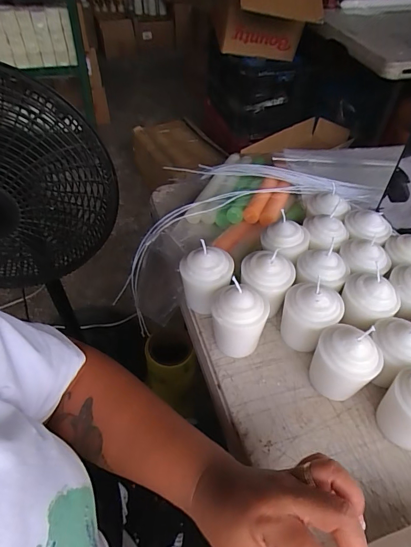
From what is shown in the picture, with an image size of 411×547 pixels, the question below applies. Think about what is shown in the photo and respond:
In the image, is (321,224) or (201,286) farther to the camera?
(321,224)

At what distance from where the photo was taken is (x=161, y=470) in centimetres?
30.0

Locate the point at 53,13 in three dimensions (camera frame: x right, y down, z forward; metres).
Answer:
(-0.636, -1.087, 1.536)

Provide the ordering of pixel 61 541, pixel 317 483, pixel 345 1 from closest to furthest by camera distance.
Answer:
pixel 61 541, pixel 317 483, pixel 345 1

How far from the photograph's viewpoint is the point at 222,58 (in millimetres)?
1563

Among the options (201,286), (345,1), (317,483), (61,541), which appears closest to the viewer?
(61,541)

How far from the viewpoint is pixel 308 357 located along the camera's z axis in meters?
0.398

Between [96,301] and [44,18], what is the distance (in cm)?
122.0

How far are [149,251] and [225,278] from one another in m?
0.194

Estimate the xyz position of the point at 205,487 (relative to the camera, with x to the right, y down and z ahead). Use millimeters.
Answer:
(0, 162, 278)

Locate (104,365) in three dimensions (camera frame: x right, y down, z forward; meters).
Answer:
(-0.100, 0.091, 0.363)

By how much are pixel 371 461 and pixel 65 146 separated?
0.587 m

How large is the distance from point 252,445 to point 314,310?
0.451 feet

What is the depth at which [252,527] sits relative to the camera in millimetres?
232

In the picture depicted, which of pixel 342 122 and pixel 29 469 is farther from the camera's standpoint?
pixel 342 122

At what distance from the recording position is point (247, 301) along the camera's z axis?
35.2 cm

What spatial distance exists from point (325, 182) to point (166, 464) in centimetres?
41.9

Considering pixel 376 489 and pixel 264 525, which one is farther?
pixel 376 489

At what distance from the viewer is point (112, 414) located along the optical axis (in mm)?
331

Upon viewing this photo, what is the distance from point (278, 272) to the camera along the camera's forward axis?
38.5 cm

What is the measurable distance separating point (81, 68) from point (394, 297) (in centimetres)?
184.7

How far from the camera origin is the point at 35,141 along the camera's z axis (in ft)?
1.865

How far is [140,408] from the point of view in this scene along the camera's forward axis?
33.5cm
